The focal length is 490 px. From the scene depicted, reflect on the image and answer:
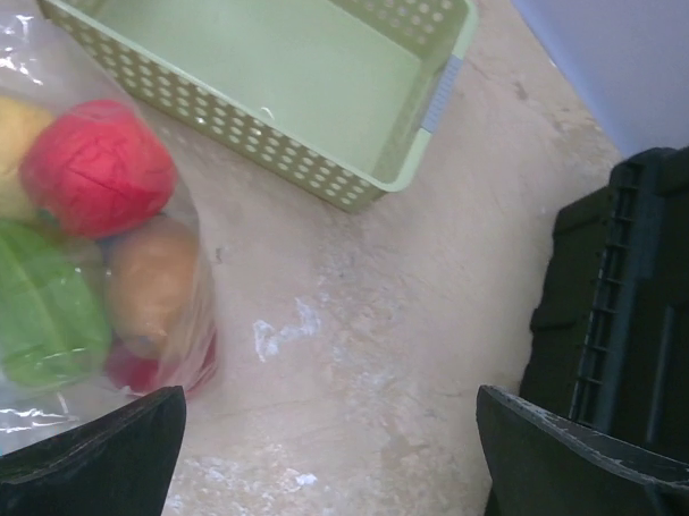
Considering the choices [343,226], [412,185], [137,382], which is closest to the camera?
[137,382]

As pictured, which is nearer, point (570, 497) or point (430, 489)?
point (570, 497)

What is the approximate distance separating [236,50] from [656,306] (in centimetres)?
39.5

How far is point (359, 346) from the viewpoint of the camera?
416 millimetres

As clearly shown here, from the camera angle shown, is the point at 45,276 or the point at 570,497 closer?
the point at 570,497

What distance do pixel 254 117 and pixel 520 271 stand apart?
299 millimetres

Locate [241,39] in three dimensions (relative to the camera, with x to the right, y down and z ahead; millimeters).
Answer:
(-93, -197, 444)

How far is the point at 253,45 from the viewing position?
0.447 meters

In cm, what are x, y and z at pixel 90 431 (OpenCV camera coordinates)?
(-5.0, 3.4, 9.5)

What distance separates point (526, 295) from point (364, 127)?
0.226 m

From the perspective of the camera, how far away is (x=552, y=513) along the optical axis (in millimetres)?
93

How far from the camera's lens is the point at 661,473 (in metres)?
0.079

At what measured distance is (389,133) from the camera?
18.52 inches

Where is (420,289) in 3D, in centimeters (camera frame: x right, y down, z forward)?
(6.8, 2.9, 44.8)

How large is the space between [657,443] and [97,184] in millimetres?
350

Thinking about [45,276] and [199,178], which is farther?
[199,178]

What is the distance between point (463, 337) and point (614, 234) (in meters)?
0.152

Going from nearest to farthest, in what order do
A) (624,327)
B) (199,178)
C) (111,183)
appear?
1. (111,183)
2. (624,327)
3. (199,178)

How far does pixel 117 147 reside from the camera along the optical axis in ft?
0.766

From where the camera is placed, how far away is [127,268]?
25.4 cm

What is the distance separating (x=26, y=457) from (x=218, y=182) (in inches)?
13.61

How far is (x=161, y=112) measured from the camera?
0.406 m

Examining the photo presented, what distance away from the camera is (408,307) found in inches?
17.30
